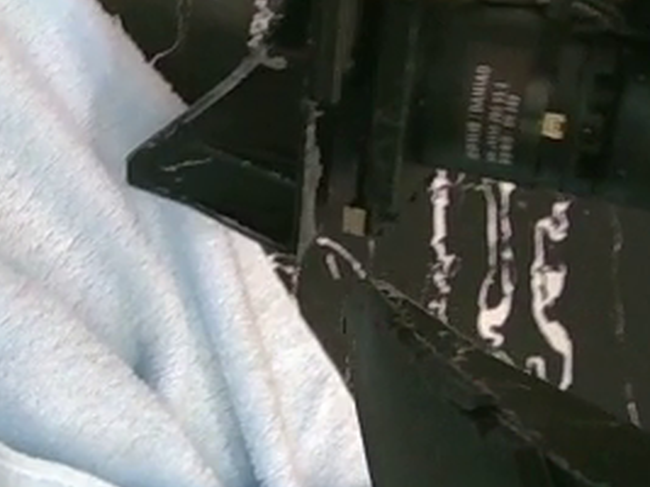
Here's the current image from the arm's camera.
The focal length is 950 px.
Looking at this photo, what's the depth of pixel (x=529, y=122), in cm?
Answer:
28.4
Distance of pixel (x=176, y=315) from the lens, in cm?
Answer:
36.4
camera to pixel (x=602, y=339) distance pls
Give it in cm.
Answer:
53.3
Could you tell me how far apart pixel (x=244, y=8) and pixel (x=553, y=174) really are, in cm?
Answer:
18.0
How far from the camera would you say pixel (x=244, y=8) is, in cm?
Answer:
41.3
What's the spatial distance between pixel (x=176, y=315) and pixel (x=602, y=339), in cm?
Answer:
26.4
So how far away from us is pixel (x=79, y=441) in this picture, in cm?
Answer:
32.3
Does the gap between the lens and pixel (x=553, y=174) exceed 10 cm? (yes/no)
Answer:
yes
